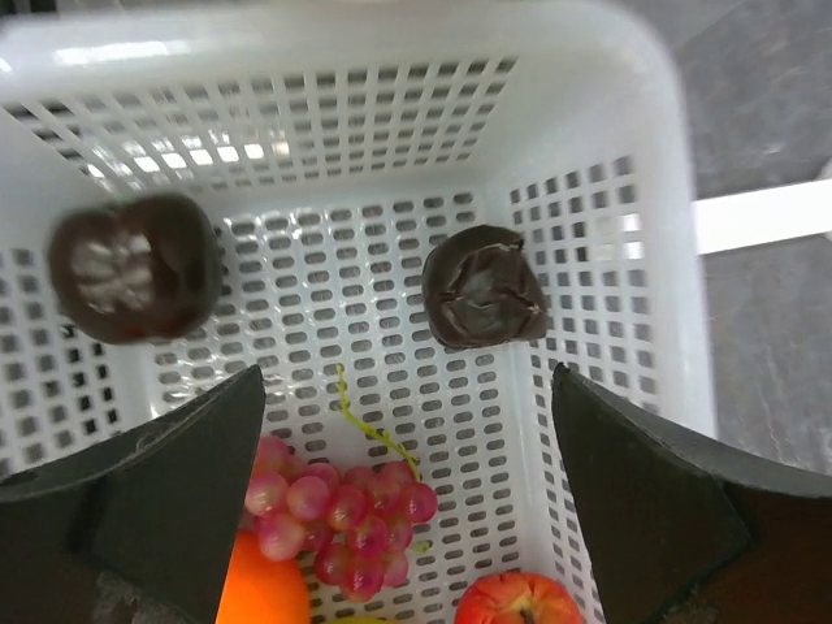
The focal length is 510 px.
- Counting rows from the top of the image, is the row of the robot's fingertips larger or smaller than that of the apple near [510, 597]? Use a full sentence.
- The row number is smaller for the robot's fingertips.
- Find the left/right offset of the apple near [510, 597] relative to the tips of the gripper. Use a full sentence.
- The arm's lateral step to align the jaws with the apple near [510, 597] is 1.9 in right.
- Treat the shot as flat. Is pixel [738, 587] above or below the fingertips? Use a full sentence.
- Pixel [738, 587] appears below the fingertips in the shot.
